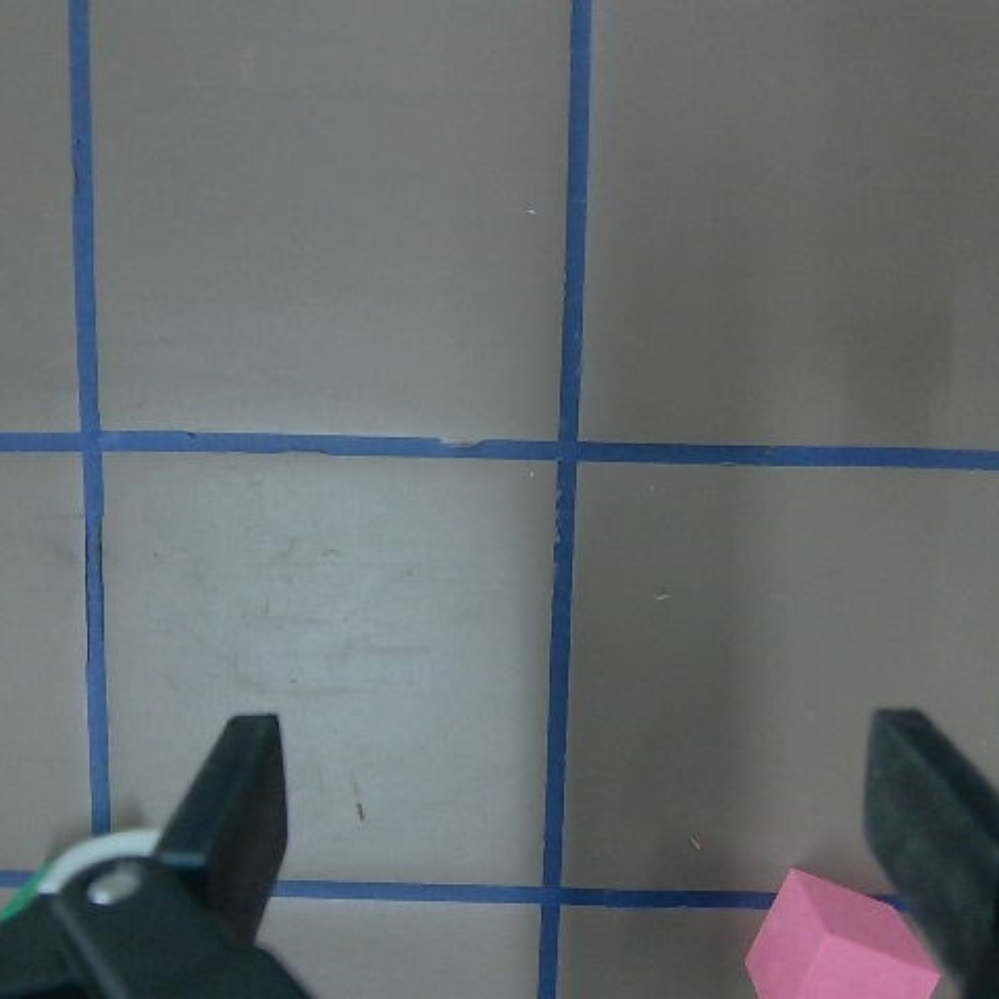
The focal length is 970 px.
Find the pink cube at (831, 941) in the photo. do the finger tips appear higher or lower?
The finger tips are higher in the photo.
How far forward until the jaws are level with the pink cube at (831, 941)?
Looks like 25.2cm.
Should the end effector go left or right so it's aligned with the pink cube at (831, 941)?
Right, that's it.
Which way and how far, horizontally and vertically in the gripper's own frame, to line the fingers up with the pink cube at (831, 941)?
You'd move 13.4cm to the right and 22.3cm down.
